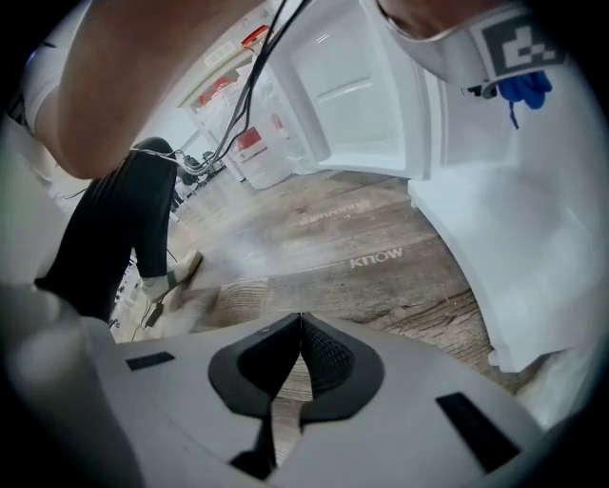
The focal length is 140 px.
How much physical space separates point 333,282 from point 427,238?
0.564 feet

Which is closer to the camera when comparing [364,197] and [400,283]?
[400,283]

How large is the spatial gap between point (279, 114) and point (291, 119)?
130 mm

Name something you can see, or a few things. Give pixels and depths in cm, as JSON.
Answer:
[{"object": "wooden floor", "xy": [333, 253], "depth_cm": 25.8}]

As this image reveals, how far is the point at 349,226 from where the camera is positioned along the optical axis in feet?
0.923

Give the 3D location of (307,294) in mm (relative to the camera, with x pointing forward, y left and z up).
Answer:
(227, -5, -88)

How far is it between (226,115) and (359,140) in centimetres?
48.3

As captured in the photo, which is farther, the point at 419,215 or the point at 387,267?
the point at 419,215

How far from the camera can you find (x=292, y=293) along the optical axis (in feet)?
0.787

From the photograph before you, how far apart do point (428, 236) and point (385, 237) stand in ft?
0.239

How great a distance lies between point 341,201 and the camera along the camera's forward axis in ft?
1.131

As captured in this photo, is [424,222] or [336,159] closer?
[424,222]

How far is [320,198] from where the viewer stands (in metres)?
0.391

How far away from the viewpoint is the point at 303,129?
0.316 metres

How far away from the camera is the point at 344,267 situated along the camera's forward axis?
229 mm

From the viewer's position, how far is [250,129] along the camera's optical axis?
0.439 m

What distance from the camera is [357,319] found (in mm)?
171

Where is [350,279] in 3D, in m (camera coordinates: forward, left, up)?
(0.212, -0.071, -0.061)
